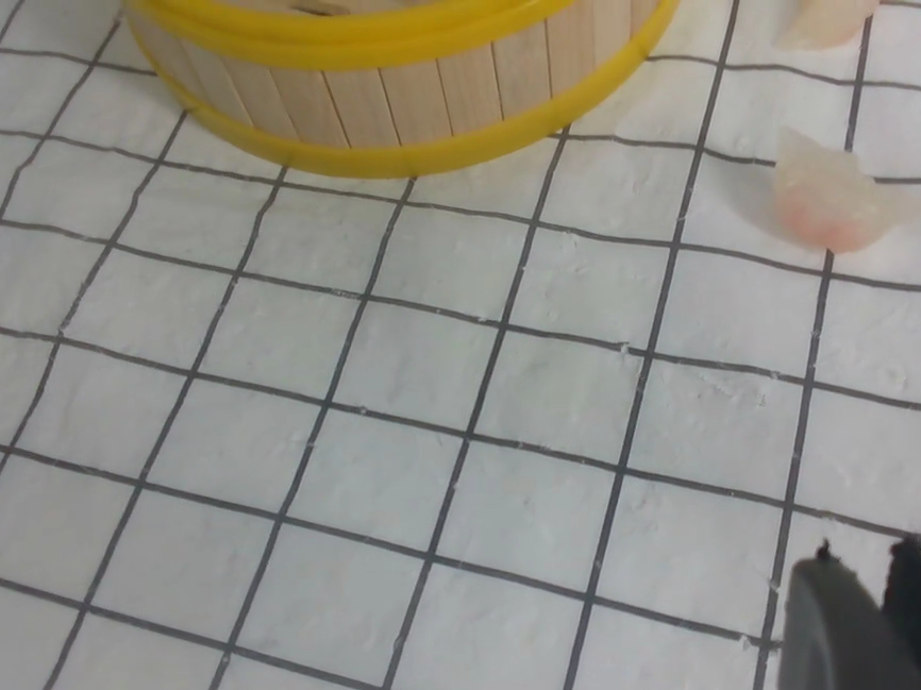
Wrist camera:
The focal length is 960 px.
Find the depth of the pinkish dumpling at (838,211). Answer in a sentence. From the lens, the pinkish dumpling at (838,211) is about 30 centimetres away.
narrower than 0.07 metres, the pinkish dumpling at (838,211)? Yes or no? Yes
